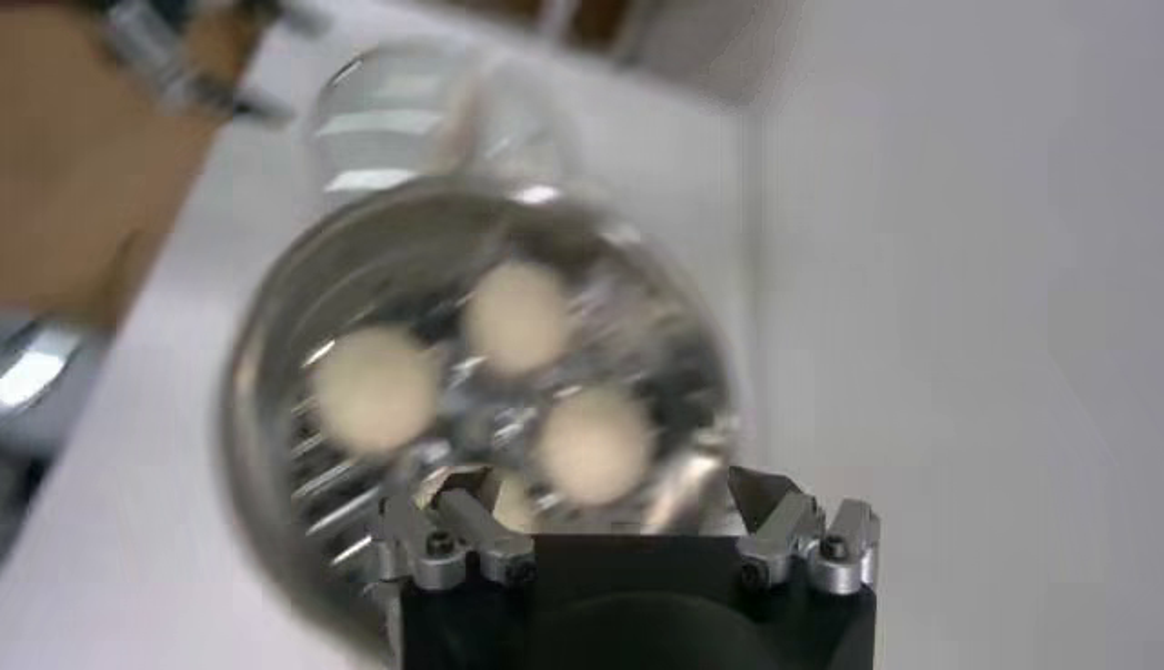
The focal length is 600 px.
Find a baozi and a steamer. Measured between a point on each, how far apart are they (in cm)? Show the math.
Baozi: pixel (513, 314), depth ≈ 39.3 cm
Steamer: pixel (257, 390), depth ≈ 34.7 cm
Offset in the image plane ≈ 15.2 cm
Depth offset = 39.3 − 34.7 = 4.6 cm
Straight-line distance = √(offset in the image plane² + depth offset²) = √(15.2² + 4.6²) = 15.9 cm
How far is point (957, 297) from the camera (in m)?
0.425
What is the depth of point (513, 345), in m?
0.392
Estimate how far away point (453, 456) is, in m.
0.392
